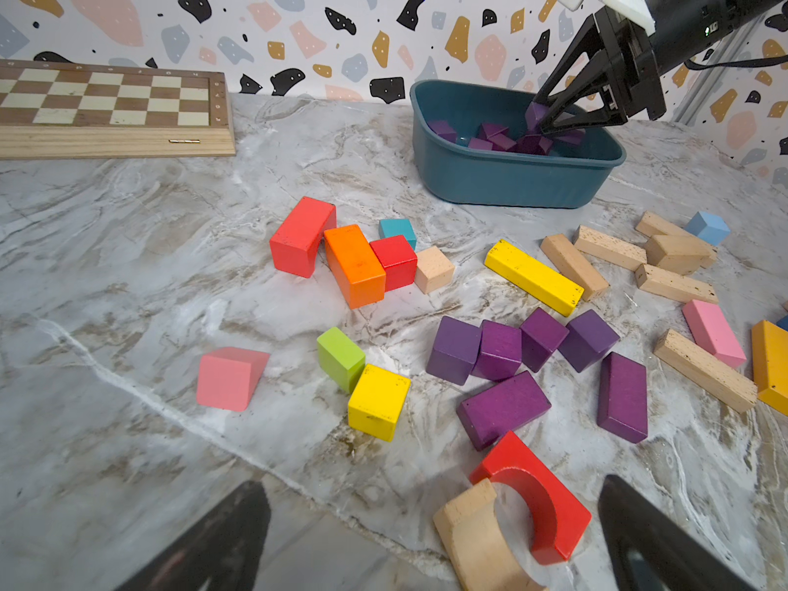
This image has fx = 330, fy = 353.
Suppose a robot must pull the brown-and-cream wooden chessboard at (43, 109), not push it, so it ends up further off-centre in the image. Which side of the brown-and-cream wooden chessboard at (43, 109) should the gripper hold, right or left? left
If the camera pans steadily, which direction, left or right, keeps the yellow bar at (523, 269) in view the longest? right
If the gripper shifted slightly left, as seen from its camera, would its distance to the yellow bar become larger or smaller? larger
